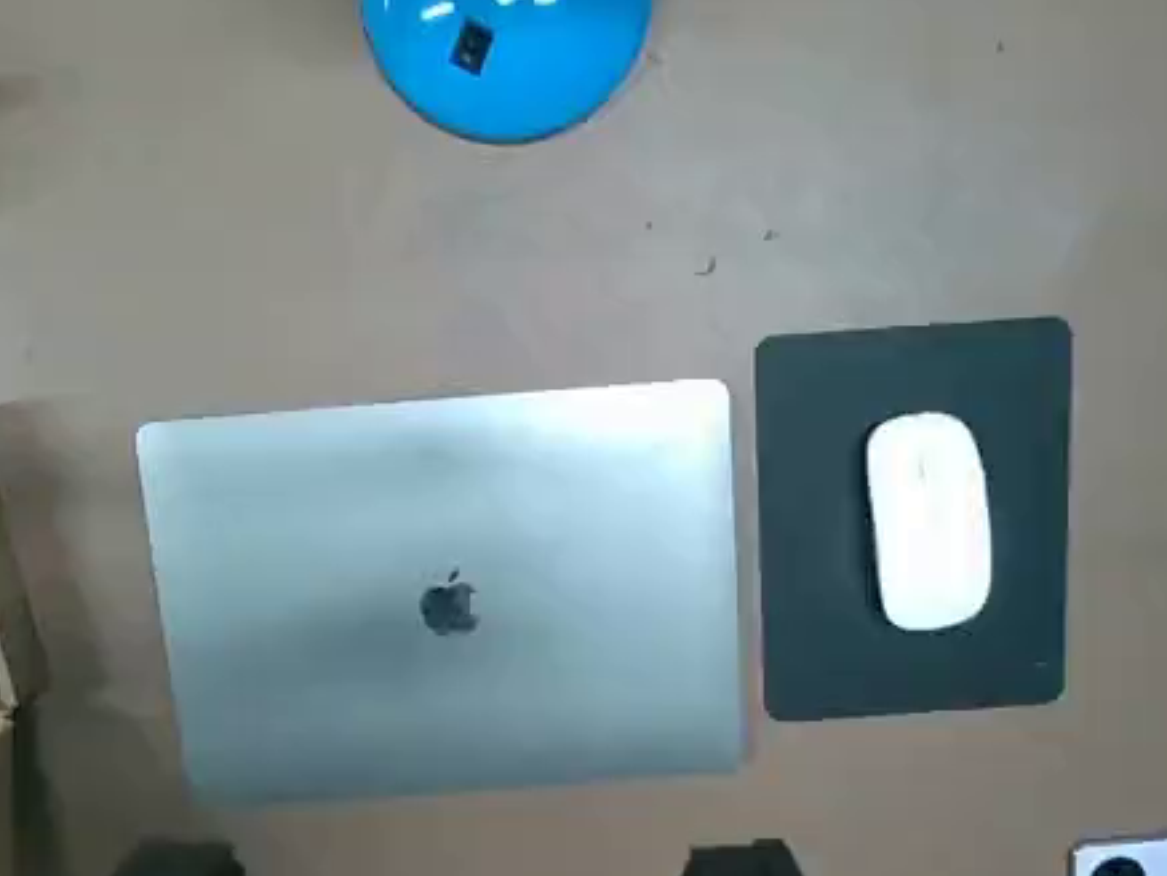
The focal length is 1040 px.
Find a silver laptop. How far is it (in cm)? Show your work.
Pixel: (431, 594)
Endpoints: (164, 616), (734, 573)
Size in the image = √((734 − 164)² + (616 − 573)²) = 572 px
Actual size ≈ 30.6 cm
Depth = focal length × actual size / size in the image = 1040 × 30.6 / 572 = 55.6 cm
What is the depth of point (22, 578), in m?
0.55
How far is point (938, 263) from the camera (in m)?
0.52
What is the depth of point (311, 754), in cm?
56.9
